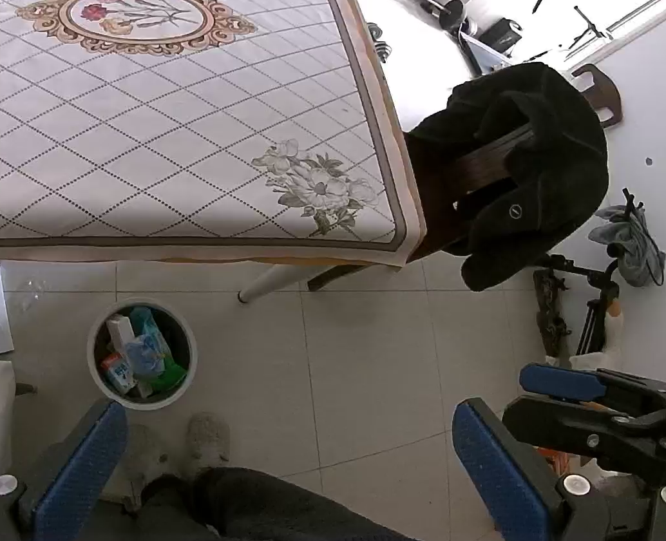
Question: Depth of point (174, 147) from the viewer (m)? Return JSON.
Answer: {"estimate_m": 0.439}

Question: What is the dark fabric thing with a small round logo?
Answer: It looks like a black jacket or similar garment draped over a chair.

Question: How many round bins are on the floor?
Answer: Just one.

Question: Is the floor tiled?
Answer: Yes, with pale tiles.

